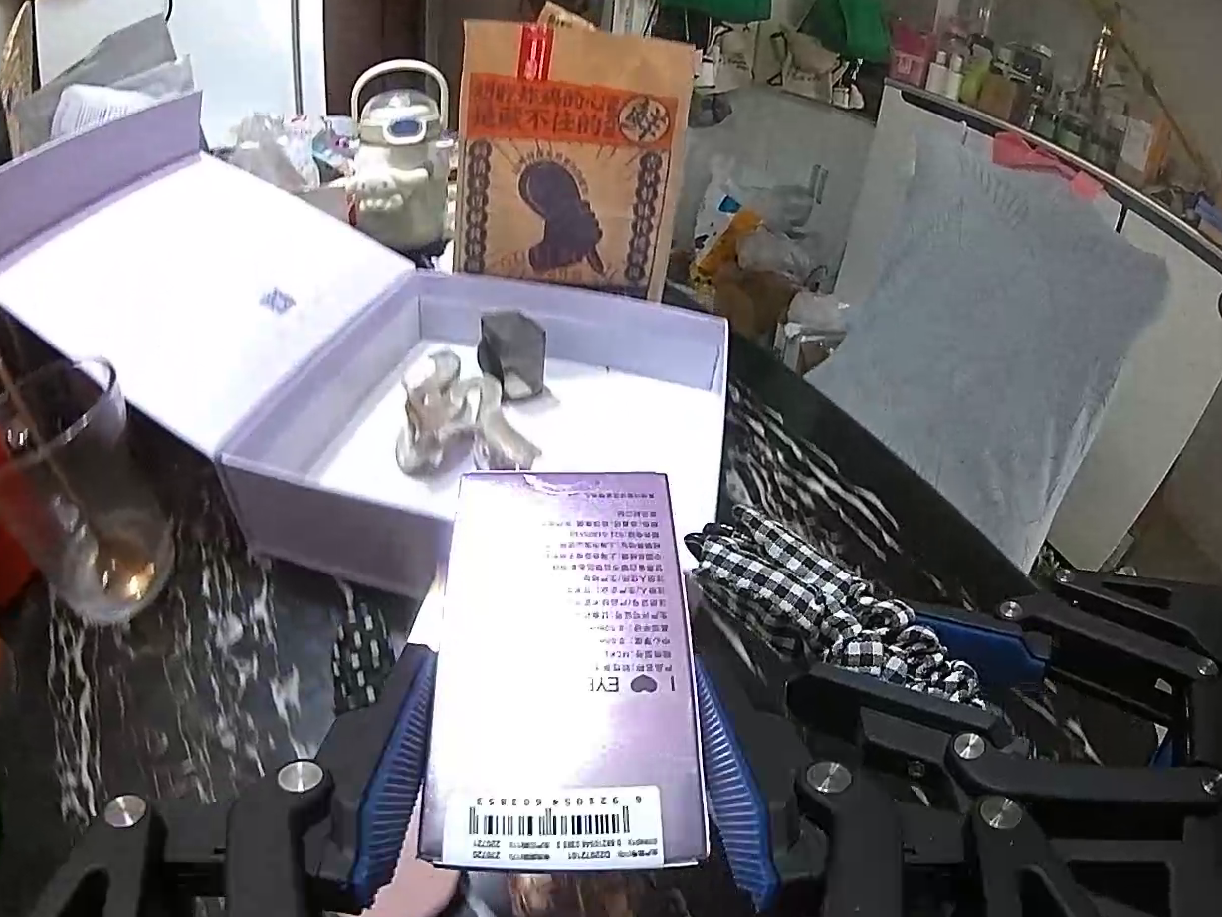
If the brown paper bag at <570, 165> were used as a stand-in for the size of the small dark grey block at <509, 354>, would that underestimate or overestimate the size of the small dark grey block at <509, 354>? overestimate
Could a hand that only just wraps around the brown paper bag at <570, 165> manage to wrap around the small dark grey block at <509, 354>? yes
